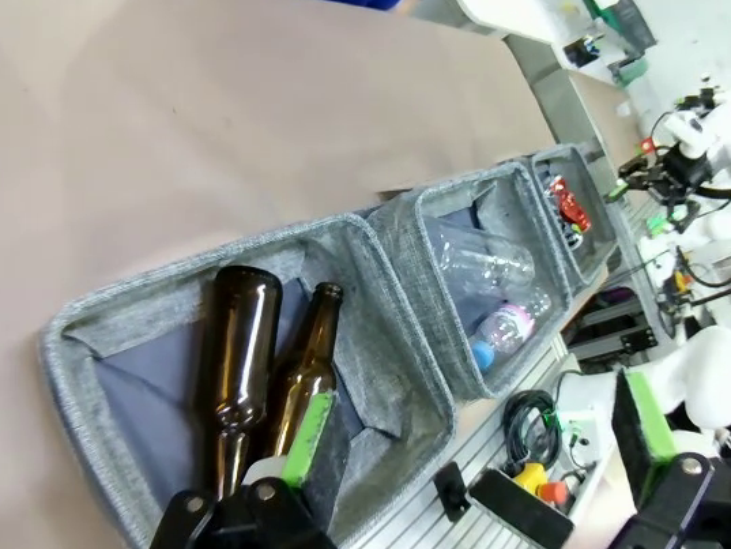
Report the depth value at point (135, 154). 38 cm
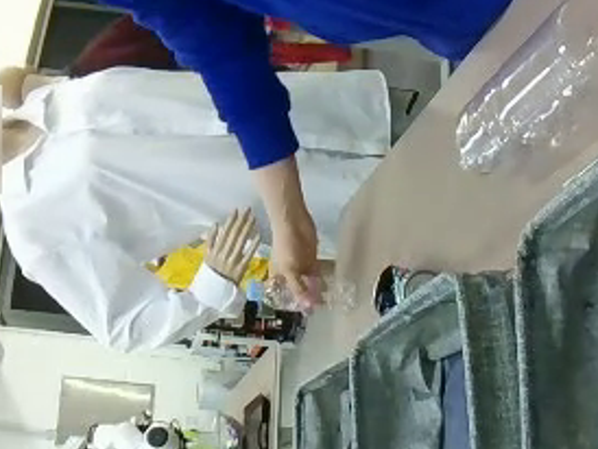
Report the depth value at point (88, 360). 542 cm
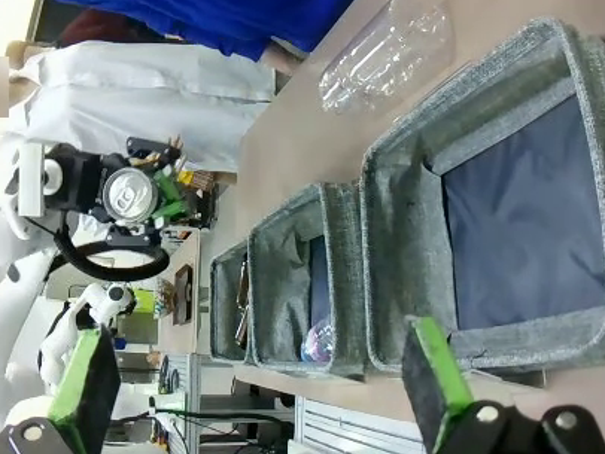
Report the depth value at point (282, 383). 95 cm
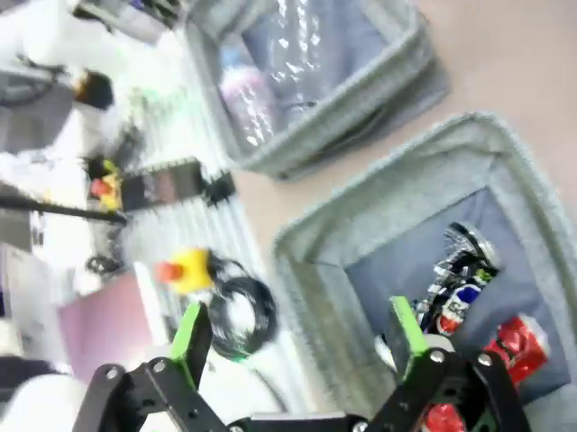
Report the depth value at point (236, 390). 48 cm
